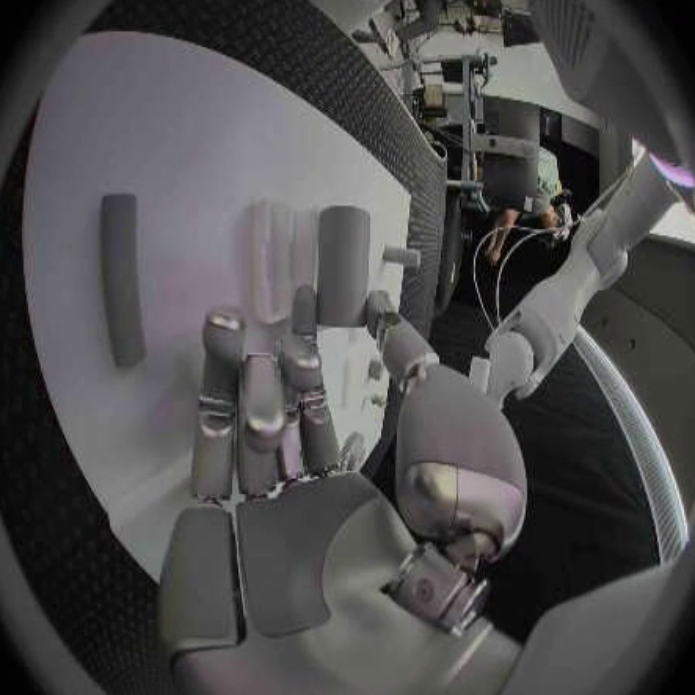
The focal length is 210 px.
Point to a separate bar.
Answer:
[121,276]

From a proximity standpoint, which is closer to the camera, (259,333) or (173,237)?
(173,237)

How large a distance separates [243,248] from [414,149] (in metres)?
0.334

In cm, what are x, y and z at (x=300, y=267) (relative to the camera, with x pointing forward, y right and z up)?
(13.6, -3.1, 4.3)

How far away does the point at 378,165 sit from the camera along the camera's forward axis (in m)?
0.195

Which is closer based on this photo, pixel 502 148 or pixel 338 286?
pixel 338 286

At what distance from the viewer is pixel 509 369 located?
306mm

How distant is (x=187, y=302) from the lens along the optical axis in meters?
0.081

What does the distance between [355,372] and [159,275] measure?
0.208 metres

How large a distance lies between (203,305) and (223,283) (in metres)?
0.014

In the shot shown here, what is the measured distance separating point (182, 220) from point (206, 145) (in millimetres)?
31

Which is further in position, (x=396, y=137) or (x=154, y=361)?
(x=396, y=137)

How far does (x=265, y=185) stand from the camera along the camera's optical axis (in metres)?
0.101

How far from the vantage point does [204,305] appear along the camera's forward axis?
0.089 metres

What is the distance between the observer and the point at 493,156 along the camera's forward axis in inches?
30.98

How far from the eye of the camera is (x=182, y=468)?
0.090 metres

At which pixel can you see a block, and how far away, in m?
(342, 264), 0.127 m

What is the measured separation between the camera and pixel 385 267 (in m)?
0.254

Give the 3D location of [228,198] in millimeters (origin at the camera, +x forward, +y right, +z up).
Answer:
(85, -59, 60)
